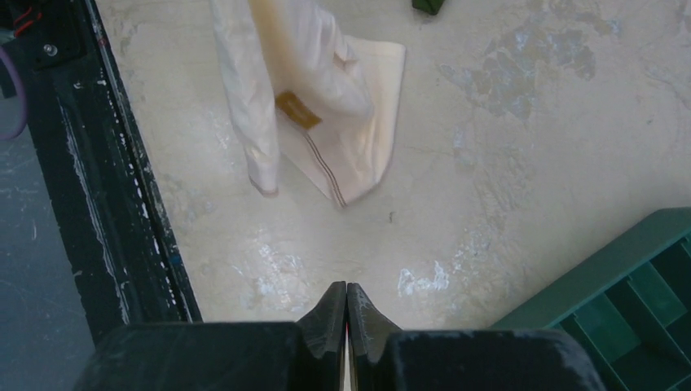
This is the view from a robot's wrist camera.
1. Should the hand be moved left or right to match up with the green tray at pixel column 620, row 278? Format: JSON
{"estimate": "right"}
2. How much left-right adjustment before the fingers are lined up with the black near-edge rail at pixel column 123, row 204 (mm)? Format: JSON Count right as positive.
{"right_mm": -274}
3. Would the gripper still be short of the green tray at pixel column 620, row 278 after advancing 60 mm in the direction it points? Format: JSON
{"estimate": true}
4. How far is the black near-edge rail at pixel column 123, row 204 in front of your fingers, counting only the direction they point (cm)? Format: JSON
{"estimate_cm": 23.4}
